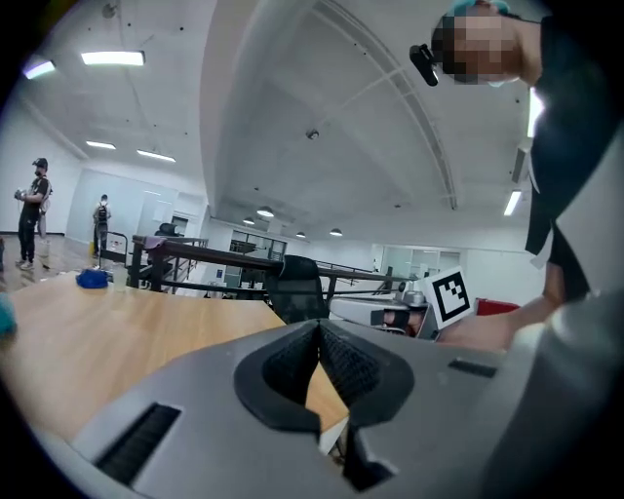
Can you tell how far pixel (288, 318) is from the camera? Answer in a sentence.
It's 0.83 m away.
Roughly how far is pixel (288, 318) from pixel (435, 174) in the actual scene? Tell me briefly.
roughly 4.12 m
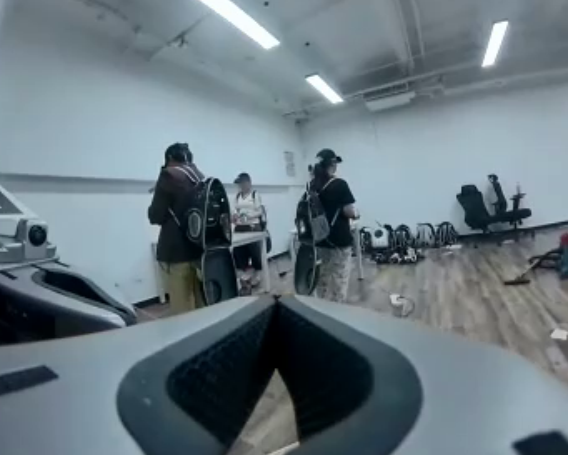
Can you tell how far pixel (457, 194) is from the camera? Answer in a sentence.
It's 4.34 m away.
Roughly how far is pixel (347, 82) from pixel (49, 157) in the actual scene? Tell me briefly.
roughly 5.02 m
